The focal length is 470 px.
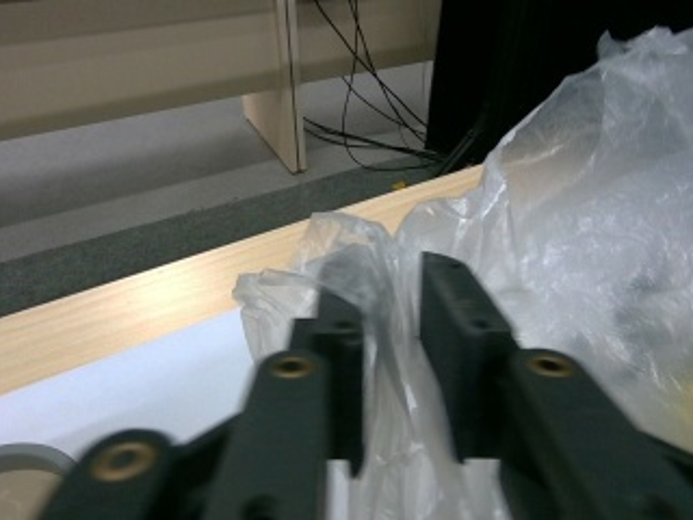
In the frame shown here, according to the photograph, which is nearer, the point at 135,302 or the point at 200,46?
the point at 135,302

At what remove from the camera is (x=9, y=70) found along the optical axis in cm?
119.2

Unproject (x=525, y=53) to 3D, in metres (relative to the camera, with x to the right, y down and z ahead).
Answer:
(0.470, -0.544, 1.222)

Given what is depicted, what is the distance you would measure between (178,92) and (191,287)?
123.2cm

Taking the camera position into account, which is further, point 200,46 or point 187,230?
point 187,230

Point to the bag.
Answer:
(382, 315)

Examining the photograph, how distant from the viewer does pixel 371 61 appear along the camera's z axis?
5.267ft

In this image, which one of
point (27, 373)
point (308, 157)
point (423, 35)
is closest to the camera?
point (27, 373)

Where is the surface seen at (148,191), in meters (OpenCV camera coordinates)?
(-0.723, -0.249, 1.713)

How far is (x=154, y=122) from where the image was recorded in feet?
7.09

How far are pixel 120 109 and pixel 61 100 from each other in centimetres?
14.7

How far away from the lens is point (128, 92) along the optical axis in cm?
135.6

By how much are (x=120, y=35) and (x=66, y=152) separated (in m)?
0.88

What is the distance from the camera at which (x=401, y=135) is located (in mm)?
1943

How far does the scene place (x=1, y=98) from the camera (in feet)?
4.00

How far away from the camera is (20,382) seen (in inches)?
12.08

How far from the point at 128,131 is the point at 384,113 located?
113.2 centimetres

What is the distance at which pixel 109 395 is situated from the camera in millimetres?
282
